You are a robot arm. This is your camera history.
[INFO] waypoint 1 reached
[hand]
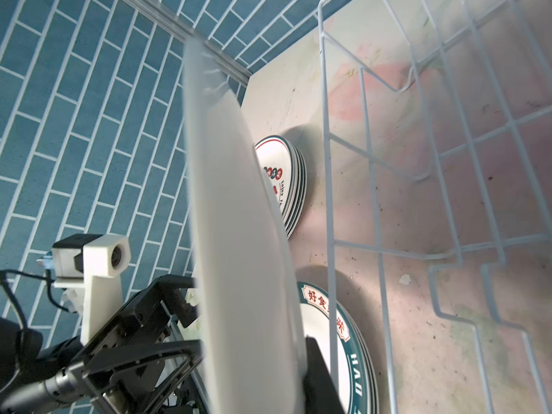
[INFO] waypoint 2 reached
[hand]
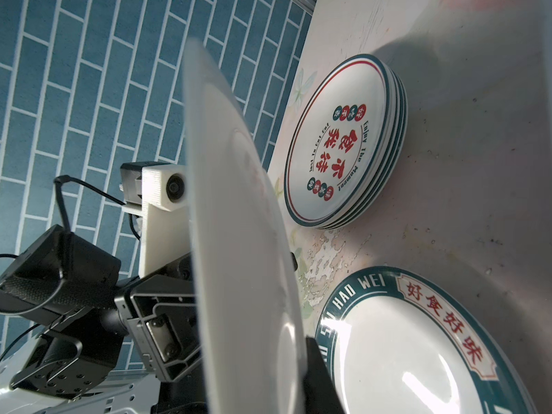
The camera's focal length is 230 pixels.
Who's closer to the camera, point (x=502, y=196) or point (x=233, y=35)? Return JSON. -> {"answer": "point (x=502, y=196)"}
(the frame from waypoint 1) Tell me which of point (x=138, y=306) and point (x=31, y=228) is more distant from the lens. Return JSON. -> {"answer": "point (x=31, y=228)"}
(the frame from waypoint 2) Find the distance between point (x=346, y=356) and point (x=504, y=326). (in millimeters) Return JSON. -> {"answer_mm": 126}
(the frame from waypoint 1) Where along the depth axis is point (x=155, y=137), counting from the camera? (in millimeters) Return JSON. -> {"answer_mm": 647}
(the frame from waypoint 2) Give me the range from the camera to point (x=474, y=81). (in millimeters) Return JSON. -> {"answer_mm": 192}
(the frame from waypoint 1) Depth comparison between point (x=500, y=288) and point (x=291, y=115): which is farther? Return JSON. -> {"answer": "point (x=291, y=115)"}
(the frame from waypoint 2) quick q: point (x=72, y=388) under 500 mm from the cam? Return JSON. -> {"answer": true}
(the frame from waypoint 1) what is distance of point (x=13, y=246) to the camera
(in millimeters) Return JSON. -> {"answer_mm": 517}
